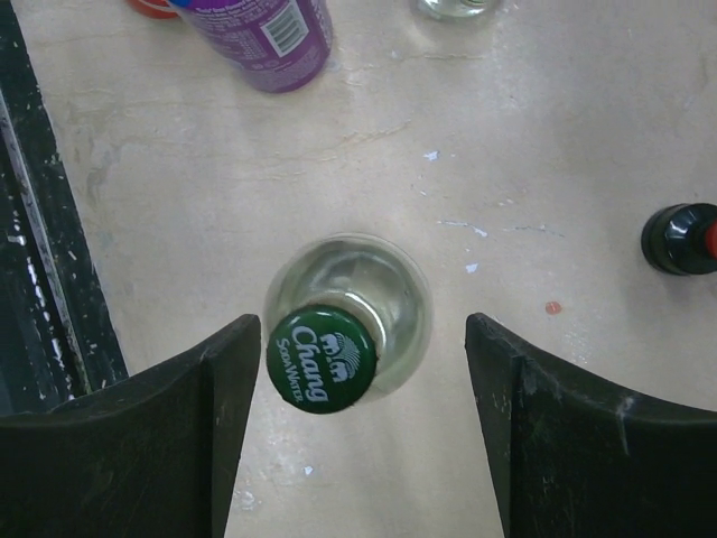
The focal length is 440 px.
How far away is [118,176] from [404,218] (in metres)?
0.184

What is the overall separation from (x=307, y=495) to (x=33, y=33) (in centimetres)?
34.4

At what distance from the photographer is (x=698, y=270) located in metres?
0.236

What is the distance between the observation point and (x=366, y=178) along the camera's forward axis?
0.881 feet

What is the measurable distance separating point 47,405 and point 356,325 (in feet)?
0.932

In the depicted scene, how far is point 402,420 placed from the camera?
27.6cm

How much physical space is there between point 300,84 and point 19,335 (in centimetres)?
24.4

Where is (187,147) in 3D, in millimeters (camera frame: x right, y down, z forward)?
(-112, -80, 274)

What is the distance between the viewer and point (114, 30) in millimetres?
273

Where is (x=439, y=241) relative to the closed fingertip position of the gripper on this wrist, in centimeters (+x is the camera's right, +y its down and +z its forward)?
(4.6, -3.6, 11.8)

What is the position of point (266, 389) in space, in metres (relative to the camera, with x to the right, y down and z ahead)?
(-0.064, 0.073, 0.281)

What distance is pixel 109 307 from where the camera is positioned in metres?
0.284

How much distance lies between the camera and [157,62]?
10.72 inches

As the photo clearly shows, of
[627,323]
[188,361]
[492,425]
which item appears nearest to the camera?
[188,361]

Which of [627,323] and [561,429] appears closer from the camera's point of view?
[561,429]

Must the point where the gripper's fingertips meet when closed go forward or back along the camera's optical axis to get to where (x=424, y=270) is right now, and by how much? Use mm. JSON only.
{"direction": "forward", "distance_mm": 120}

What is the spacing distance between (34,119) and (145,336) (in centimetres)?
16.1

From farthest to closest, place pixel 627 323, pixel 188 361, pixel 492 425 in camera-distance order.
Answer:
1. pixel 627 323
2. pixel 492 425
3. pixel 188 361

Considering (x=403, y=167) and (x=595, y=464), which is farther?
(x=403, y=167)

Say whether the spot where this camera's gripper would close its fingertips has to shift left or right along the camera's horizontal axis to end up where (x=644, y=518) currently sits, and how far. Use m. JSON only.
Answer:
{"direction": "right", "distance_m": 0.040}

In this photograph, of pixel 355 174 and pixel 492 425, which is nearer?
pixel 492 425

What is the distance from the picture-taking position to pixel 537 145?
0.855 ft

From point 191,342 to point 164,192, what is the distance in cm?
9.7

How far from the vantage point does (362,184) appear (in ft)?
0.882

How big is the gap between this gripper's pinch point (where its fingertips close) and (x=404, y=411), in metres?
0.147

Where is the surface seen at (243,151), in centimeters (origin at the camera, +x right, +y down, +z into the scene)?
(-7.6, -7.6, 27.2)

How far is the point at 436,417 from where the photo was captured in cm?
27.5
